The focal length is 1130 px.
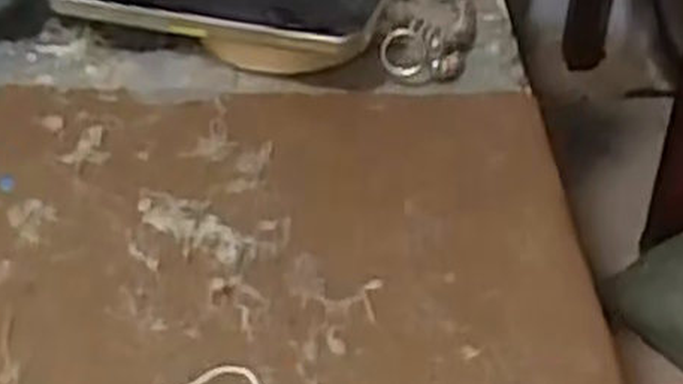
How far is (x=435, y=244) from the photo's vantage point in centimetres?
44.5

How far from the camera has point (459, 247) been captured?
44.2 cm

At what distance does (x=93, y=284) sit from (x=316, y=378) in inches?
3.89

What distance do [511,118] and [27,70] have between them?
0.234 meters

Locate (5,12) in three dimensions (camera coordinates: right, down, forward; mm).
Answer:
(-165, -88, 550)

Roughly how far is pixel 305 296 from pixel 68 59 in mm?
206

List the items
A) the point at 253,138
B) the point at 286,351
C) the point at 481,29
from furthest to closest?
the point at 481,29 > the point at 253,138 > the point at 286,351

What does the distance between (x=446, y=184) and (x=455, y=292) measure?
0.066m

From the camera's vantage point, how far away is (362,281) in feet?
1.411

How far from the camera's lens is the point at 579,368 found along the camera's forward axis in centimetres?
38.1

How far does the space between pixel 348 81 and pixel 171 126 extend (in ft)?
0.290

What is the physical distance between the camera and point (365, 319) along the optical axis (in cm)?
41.4

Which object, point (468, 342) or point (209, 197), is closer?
point (468, 342)

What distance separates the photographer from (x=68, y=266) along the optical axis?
0.435 meters

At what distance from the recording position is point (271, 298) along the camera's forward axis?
42.1 centimetres

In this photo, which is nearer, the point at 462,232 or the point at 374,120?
the point at 462,232

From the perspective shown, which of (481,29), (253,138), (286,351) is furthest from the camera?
(481,29)

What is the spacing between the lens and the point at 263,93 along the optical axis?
52.7cm

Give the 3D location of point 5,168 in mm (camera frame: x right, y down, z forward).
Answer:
(-143, -10, 478)

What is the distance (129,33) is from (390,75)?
13.0 centimetres

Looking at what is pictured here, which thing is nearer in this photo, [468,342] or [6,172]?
[468,342]

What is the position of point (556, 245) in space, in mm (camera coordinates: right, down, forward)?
(83, 21, 437)

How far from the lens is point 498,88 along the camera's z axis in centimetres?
54.0
